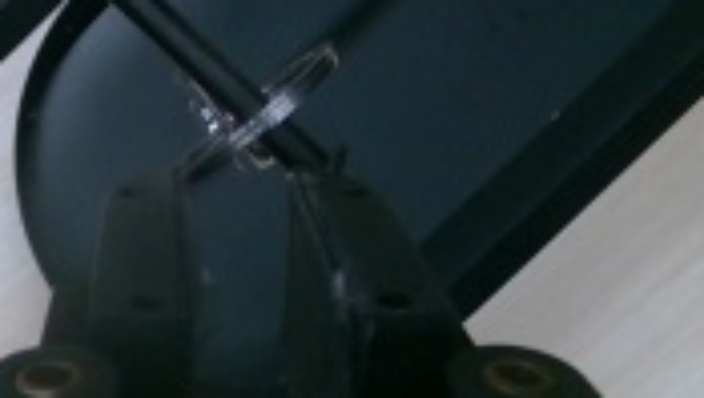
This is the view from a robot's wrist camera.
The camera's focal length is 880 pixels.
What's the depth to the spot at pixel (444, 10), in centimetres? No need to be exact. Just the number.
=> 31
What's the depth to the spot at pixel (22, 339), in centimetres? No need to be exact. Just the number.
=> 27
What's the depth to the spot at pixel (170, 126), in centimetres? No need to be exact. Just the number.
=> 28
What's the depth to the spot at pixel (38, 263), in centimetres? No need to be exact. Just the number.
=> 26
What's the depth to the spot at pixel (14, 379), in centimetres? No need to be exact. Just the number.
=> 7
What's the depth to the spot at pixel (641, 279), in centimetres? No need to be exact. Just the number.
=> 32
